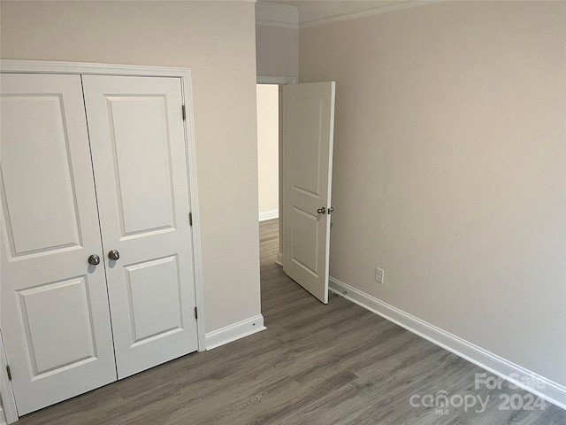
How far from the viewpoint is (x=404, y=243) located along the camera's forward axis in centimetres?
320

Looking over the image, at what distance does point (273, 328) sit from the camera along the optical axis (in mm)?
3301

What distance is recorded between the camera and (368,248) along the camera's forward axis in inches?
140

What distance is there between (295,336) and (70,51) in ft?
8.20

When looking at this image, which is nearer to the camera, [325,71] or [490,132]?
[490,132]

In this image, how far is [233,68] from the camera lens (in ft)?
8.91

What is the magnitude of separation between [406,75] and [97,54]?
84.2 inches

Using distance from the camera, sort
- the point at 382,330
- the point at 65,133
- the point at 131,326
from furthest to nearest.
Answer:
1. the point at 382,330
2. the point at 131,326
3. the point at 65,133

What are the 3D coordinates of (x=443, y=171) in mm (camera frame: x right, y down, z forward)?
(1162, -298, 2822)

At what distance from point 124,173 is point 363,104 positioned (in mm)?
2043

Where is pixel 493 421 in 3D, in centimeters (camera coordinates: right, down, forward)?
(125, 124, 232)

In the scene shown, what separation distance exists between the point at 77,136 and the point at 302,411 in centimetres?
210

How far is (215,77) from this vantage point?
264 centimetres

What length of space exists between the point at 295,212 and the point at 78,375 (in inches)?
92.1

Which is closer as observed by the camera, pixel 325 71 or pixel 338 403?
pixel 338 403

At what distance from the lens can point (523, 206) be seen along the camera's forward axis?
2406mm

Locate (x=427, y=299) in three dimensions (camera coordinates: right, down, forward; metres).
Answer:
(1.15, 0.69, 3.11)

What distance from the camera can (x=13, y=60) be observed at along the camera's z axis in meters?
1.98

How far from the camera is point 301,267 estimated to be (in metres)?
4.03

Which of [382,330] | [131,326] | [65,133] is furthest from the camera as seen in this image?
[382,330]

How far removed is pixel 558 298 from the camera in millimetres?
2352

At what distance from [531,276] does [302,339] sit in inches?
66.1
